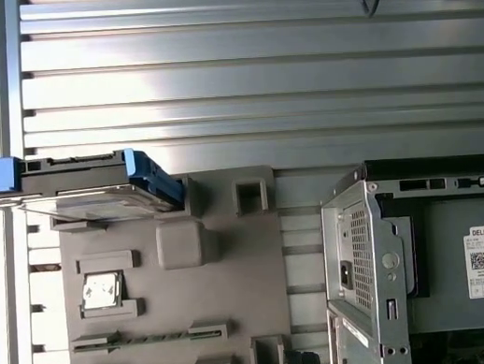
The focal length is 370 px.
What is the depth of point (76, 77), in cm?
37.8
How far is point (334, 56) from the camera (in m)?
0.39
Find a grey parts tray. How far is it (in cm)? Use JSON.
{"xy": [199, 313], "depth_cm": 36.2}
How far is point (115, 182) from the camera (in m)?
0.22
